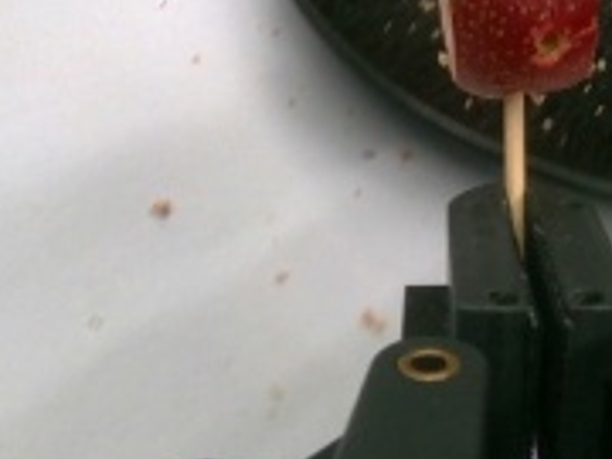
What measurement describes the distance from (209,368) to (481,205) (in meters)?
0.08

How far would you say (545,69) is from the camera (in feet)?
0.26

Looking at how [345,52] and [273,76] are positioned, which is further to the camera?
[273,76]

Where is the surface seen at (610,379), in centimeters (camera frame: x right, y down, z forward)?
(2.9, 1.4, 6.7)

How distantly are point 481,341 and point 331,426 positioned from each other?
0.260 ft

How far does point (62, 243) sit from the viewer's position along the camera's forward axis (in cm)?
17.0

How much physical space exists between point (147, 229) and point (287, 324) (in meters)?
0.04

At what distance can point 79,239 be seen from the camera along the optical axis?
170 mm

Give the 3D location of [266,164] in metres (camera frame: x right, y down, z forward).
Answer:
(-0.008, -0.016, 0.181)

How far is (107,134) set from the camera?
0.19m

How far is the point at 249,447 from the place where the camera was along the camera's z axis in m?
0.14

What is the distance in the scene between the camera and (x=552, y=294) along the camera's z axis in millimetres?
73

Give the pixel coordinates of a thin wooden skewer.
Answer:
[518, 147]

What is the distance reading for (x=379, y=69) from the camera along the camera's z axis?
16.7 cm

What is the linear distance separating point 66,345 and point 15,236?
30mm

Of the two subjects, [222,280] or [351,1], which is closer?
[222,280]

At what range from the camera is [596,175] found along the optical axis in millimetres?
151

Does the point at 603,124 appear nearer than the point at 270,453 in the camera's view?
No
